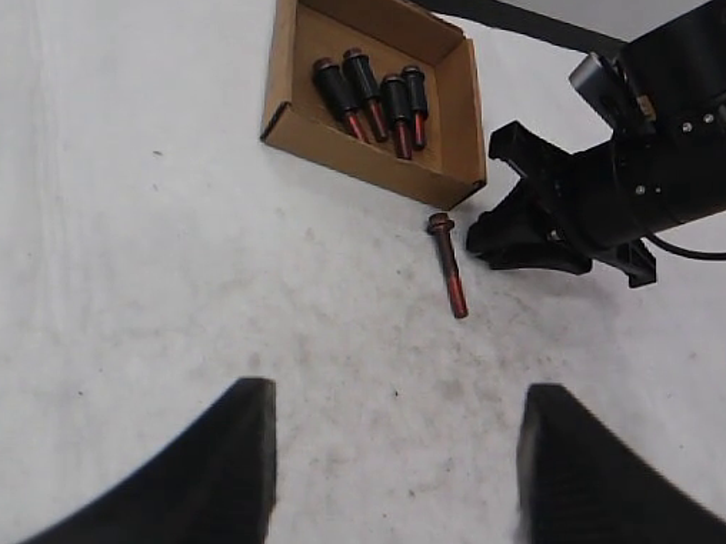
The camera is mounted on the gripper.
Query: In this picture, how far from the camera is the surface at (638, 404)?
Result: 51 cm
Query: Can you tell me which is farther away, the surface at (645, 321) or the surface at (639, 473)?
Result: the surface at (645, 321)
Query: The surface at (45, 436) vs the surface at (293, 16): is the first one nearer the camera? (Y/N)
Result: Y
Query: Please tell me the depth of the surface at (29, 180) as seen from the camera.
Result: 36 cm
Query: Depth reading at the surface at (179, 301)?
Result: 37 cm
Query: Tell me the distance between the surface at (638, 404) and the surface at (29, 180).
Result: 42 cm
